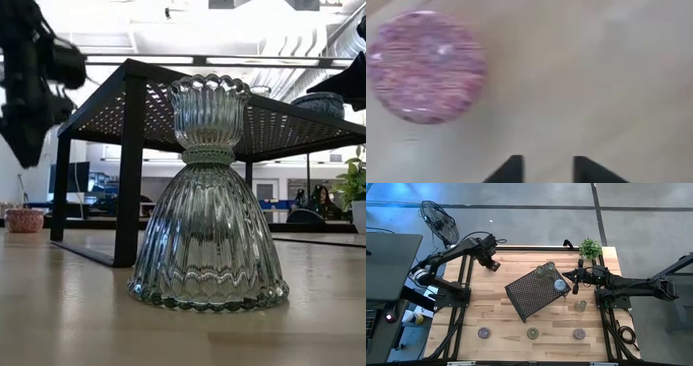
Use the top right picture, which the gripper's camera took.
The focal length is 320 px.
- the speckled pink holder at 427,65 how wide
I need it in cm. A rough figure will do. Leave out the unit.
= 6
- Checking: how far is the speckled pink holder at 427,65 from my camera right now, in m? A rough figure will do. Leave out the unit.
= 0.17
